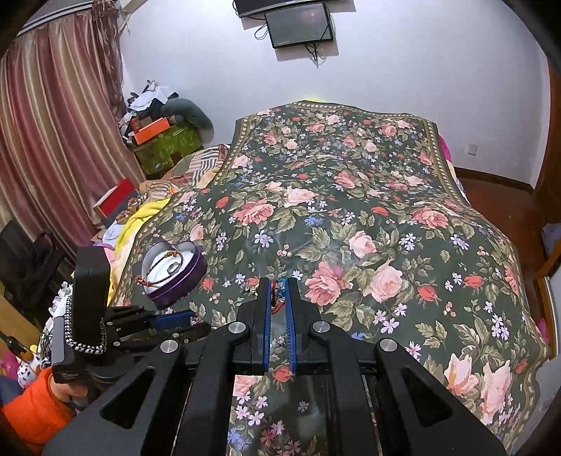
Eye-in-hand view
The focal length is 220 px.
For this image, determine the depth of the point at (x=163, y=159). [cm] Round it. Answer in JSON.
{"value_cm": 147}

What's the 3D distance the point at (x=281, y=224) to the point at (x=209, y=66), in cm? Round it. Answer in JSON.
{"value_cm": 166}

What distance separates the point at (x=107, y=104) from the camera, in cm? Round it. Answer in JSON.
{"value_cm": 122}

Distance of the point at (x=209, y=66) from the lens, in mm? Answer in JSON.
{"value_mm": 1255}

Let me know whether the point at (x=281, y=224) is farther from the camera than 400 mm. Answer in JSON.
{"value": false}

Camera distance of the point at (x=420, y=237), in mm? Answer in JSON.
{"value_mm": 204}

